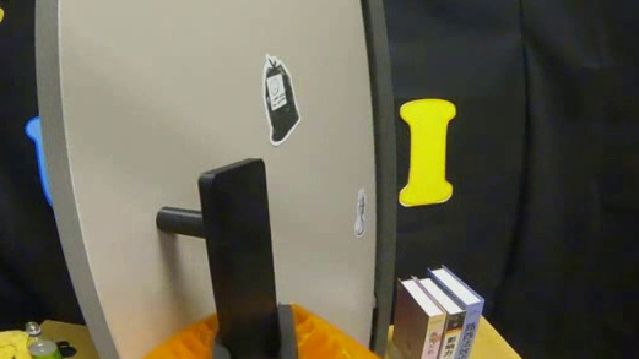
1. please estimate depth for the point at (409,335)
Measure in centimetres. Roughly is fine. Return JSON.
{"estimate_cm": 66}
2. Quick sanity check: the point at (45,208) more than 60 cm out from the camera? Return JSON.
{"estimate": true}
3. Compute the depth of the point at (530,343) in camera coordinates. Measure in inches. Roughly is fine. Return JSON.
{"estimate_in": 41}
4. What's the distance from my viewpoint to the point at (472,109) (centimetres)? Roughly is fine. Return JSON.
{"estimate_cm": 99}
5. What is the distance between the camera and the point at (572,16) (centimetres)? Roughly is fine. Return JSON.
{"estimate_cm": 83}
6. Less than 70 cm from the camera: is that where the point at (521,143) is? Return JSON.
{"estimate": false}
